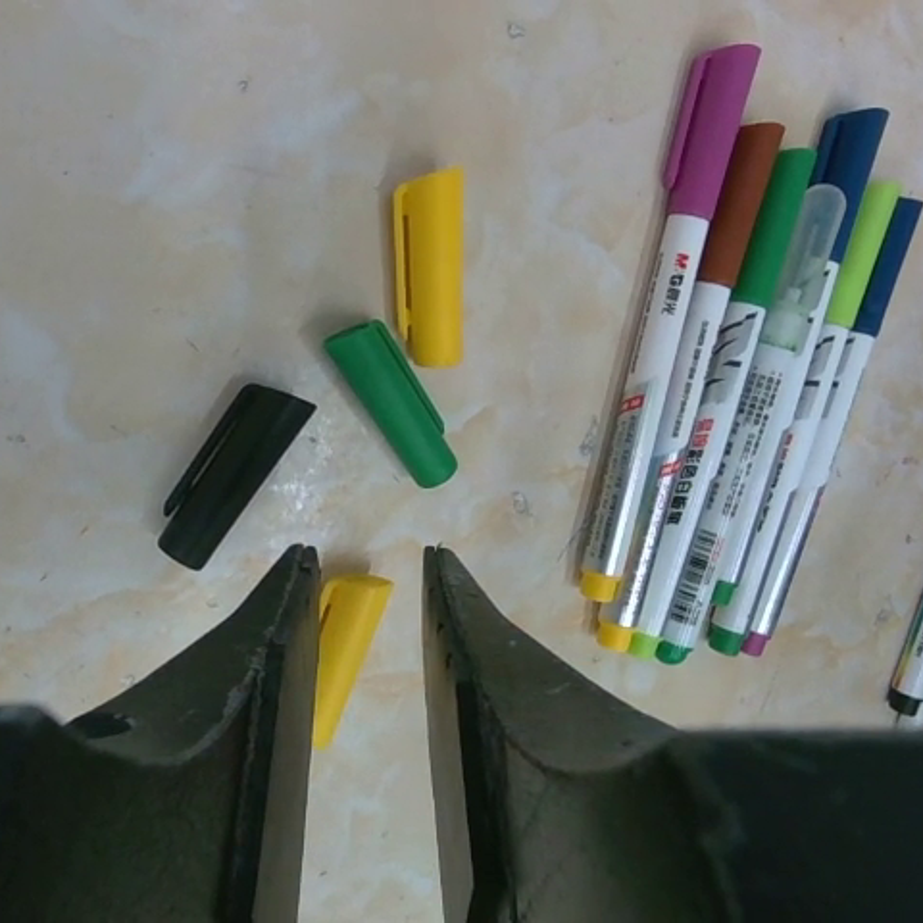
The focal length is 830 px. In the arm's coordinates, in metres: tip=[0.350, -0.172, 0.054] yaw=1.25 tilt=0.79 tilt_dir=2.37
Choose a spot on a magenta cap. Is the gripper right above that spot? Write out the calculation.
Magenta cap: at (725, 66)
Where the gripper would land: (295, 519)
Offset right in the picture: about 0.104 m
Offset up in the picture: about 0.104 m
Picture right, in the arm's axes = (cos(yaw), sin(yaw)) = (cos(1.25), sin(1.25)) = (0.315, 0.949)
Picture up, in the arm's axes = (-sin(yaw), cos(yaw)) = (-0.949, 0.315)
Move = offset right * picture right + offset up * picture up = 0.104 * (0.315, 0.949) + 0.104 * (-0.949, 0.315) = (-0.066, 0.131) m
Target = tip + move = (0.350, -0.172) + (-0.066, 0.131) = (0.284, -0.041) m
Length of the move = sqrt((-0.066)^2 + 0.131^2) = 0.147 m
Lined up (within 0.02 m)? 0.147 >= 0.02, so no
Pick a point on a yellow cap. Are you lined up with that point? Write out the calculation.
Yellow cap: at (431, 193)
Where the gripper would land: (295, 519)
Offset right in the picture: about 0.025 m
Offset up in the picture: about 0.070 m
Picture right, in the arm's axes = (cos(yaw), sin(yaw)) = (cos(1.25), sin(1.25)) = (0.315, 0.949)
Picture up, in the arm's axes = (-sin(yaw), cos(yaw)) = (-0.949, 0.315)
Move = offset right * picture right + offset up * picture up = 0.025 * (0.315, 0.949) + 0.070 * (-0.949, 0.315) = (-0.059, 0.046) m
Target = tip + move = (0.350, -0.172) + (-0.059, 0.046) = (0.291, -0.126) m
Length of the move = sqrt((-0.059)^2 + 0.046^2) = 0.075 m
Lined up (within 0.02 m)? 0.075 >= 0.02, so no
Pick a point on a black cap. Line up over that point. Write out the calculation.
Black cap: at (268, 414)
Where the gripper would land: (295, 519)
Offset right in the picture: about -0.009 m
Offset up in the picture: about 0.025 m
Picture right, in the arm's axes = (cos(yaw), sin(yaw)) = (cos(1.25), sin(1.25)) = (0.315, 0.949)
Picture up, in the arm's axes = (-sin(yaw), cos(yaw)) = (-0.949, 0.315)
Move = offset right * picture right + offset up * picture up = -0.009 * (0.315, 0.949) + 0.025 * (-0.949, 0.315) = (-0.027, -0.001) m
Target = tip + move = (0.350, -0.172) + (-0.027, -0.001) = (0.323, -0.173) m
Length of the move = sqrt((-0.027)^2 + (-0.001)^2) = 0.027 m
Already lined up (within 0.02 m)? 0.027 >= 0.02, so no
